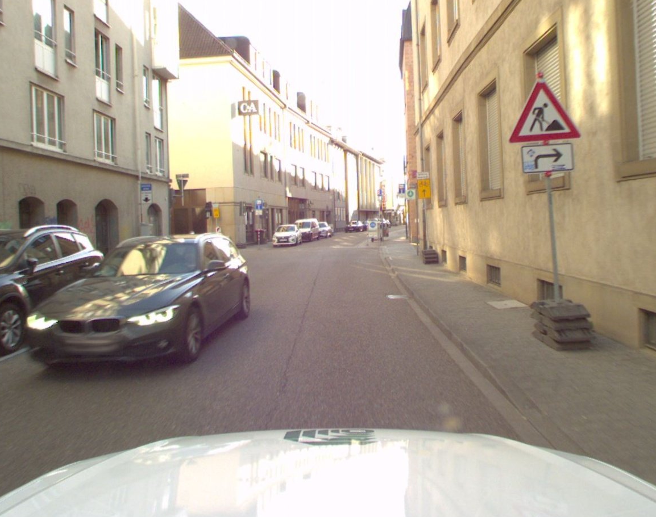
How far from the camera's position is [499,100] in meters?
9.92

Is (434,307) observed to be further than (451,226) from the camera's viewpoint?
No

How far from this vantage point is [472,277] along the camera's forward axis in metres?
12.8

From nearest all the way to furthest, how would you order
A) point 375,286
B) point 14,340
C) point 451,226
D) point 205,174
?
1. point 14,340
2. point 375,286
3. point 451,226
4. point 205,174

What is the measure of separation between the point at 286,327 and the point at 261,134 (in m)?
35.6

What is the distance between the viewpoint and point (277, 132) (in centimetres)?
4746

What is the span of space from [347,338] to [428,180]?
38.7 feet

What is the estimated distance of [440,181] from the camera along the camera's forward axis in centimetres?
1736

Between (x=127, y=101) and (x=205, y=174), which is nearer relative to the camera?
(x=127, y=101)

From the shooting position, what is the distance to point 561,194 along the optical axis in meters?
7.54

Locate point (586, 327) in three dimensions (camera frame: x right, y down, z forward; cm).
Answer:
(316, 82, 687)

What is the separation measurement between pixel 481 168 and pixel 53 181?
35.6ft

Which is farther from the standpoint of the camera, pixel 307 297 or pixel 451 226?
pixel 451 226

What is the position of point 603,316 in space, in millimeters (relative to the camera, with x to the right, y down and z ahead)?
(3177, 655, 6467)

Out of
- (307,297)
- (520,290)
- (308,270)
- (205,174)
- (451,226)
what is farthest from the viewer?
(205,174)

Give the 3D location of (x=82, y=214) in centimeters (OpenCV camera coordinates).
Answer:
(-720, -130, 1597)

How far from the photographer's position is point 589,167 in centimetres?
662

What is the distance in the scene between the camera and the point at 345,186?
76498 millimetres

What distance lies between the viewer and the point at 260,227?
41267 mm

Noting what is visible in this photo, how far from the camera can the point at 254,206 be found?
3412 cm

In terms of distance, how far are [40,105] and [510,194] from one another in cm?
1240

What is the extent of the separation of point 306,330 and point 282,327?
0.45 metres

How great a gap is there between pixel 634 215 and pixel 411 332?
3.25m
